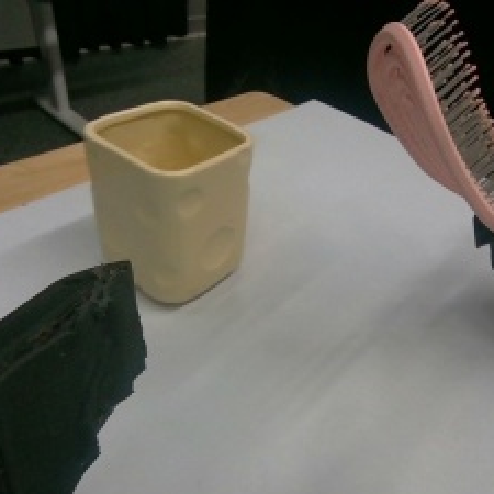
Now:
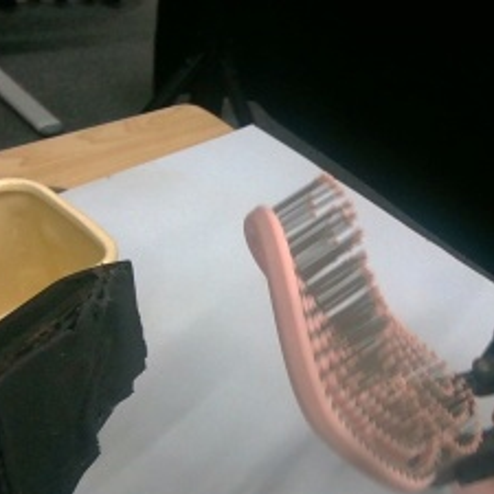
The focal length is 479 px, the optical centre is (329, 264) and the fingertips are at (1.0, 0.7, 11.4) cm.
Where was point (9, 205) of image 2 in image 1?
[167, 123]
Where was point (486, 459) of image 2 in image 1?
out of view
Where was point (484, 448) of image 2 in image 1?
out of view
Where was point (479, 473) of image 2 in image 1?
out of view
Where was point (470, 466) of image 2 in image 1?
out of view
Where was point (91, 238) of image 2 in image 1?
[231, 133]
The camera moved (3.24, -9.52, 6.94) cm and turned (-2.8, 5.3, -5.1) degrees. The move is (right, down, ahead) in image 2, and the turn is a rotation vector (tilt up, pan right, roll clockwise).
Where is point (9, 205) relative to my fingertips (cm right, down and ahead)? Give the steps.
Match in image 1: (167, 123)
Lens distortion: small
With the camera's turn undone = (167, 123) rotated by (2.8, -5.3, 5.1) degrees = (128, 75)
Disparity in y = 75 - 205 = -130 px
Pixels from centre = 75 - 264 = -189 px
Depth = (focal length * move down - pixels from centre * move ahead) / disparity = (479 * (-9.52) - (-189) * 6.94) / (-130) = (-4560.08 - (-1311.66)) / (-130) = -3248.42 / (-130) = 25.0 cm
Right of the camera: about -16.9 cm
Down from the camera: about -3.1 cm
Offset = (right, down, depth) - fingertips = (-16.9, -3.1, 25.0) - (1.0, 0.7, 11.4) = (-17.9, -3.8, 13.6) cm
Between the fingers? no
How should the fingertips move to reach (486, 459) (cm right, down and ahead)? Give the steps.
Match in image 1: out of view, so can't triangulate
Estimated depth: about 19.2 cm
Right of the camera = (x - centre x) * depth / focal length = (486 - 329) * 19.2 / 479 = 6.3 cm
Down from the camera = (y - centre y) * depth / focal length = (459 - 264) * 19.2 / 479 = 7.8 cm
Offset = (right, down, depth) - fingertips = (6.3, 7.8, 19.2) - (1.0, 0.7, 11.4) = (5.3, 7.1, 7.8) cm
Between the fingers? no
